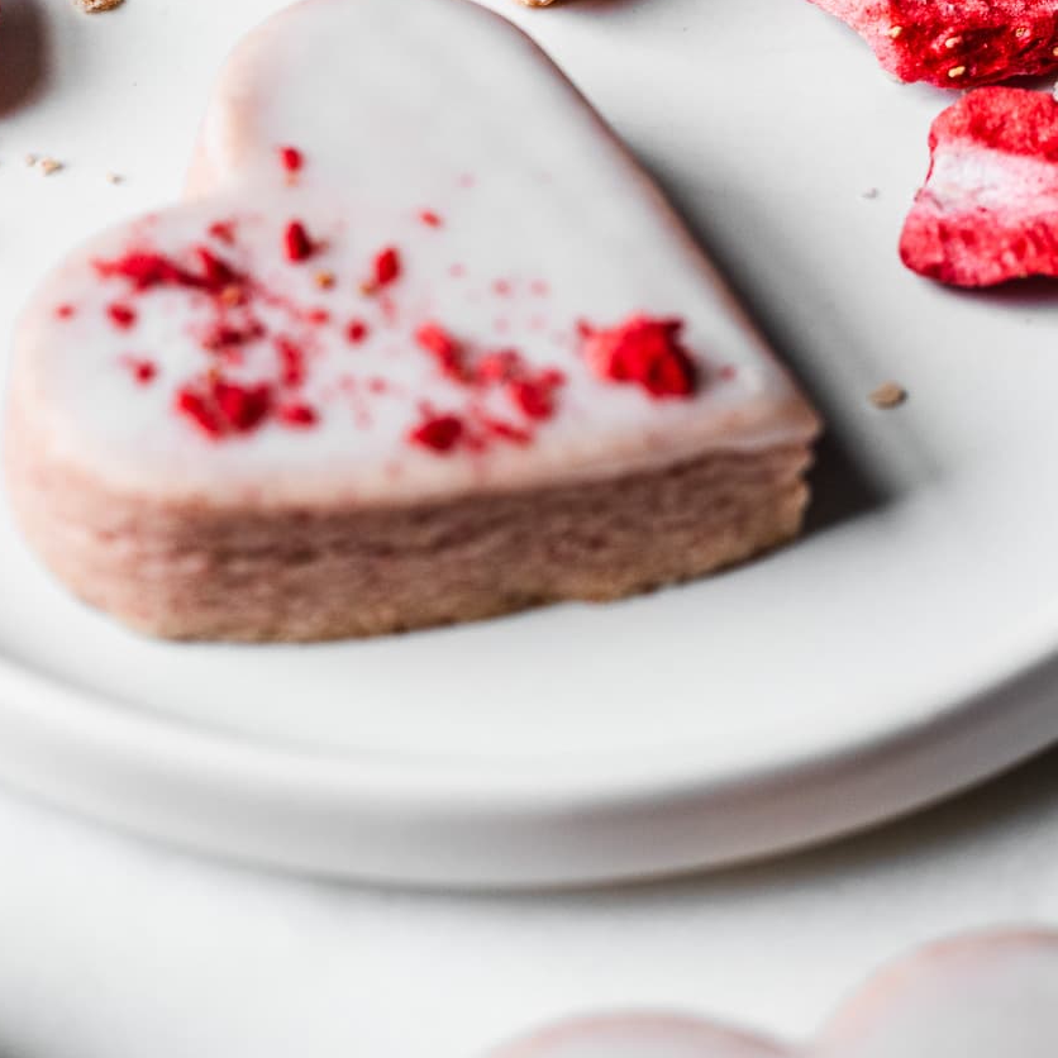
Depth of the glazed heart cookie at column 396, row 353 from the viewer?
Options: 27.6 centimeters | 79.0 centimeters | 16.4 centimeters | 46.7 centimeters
27.6 centimeters
